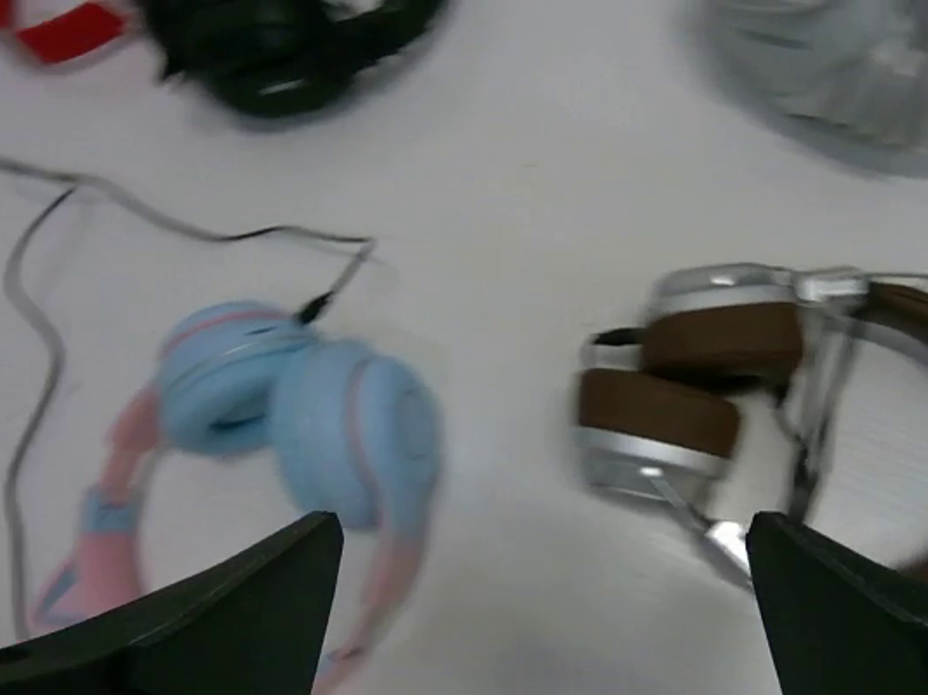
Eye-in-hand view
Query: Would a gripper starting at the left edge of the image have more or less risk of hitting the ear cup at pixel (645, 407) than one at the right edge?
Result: less
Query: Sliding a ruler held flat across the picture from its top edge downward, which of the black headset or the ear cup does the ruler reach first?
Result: the black headset
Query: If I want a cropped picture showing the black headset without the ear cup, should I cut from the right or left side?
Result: right
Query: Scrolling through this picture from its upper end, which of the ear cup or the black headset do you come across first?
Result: the black headset
